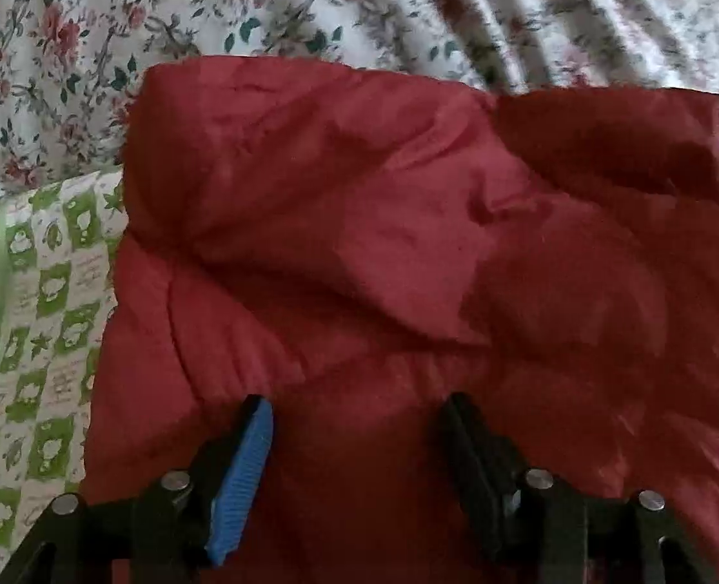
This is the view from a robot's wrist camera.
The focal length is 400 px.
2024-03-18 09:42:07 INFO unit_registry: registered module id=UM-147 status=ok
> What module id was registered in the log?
The registered module id is UM-147.
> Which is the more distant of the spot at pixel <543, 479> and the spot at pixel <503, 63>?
the spot at pixel <503, 63>
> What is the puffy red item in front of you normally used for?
It is normally used to keep someone warm.
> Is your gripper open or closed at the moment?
My gripper is open, with a wide gap between its two fingers.
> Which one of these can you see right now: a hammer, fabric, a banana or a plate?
Fabric
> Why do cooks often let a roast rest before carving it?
Resting helps the meat hold on to its juices when it is cut.
